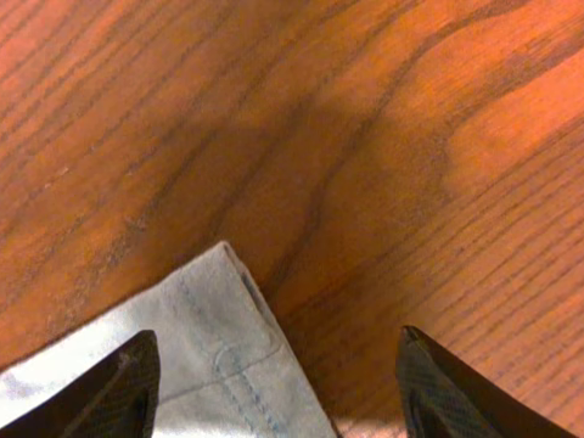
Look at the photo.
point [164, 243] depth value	4.7 in.
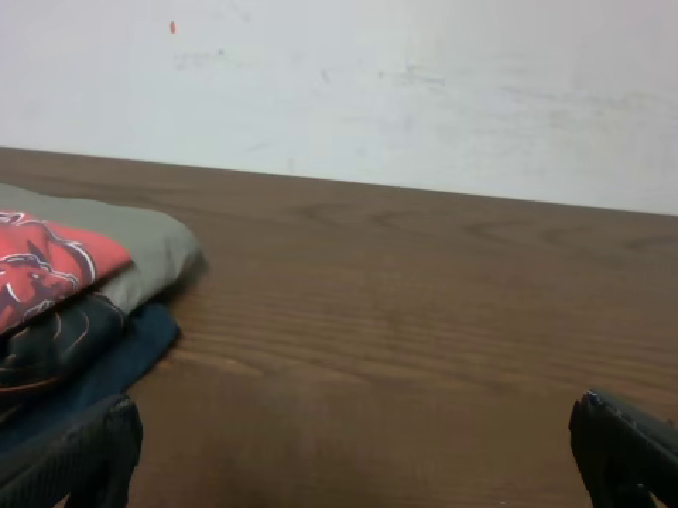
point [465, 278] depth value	17.3 in.
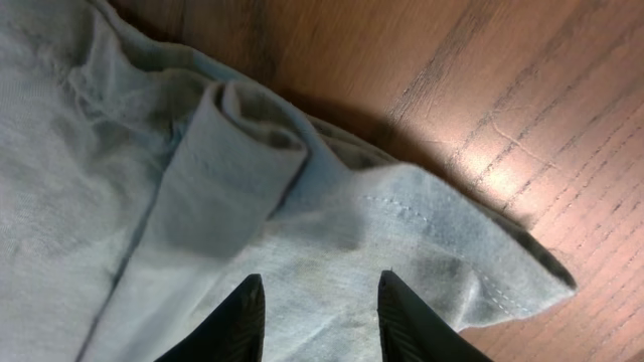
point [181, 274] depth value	4.7 in.
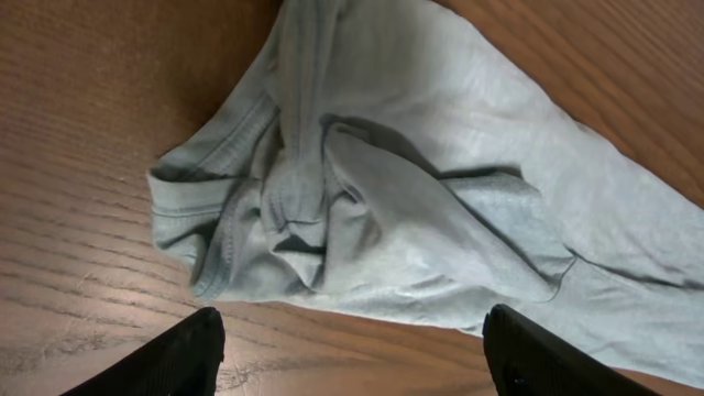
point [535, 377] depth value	2.9 in.
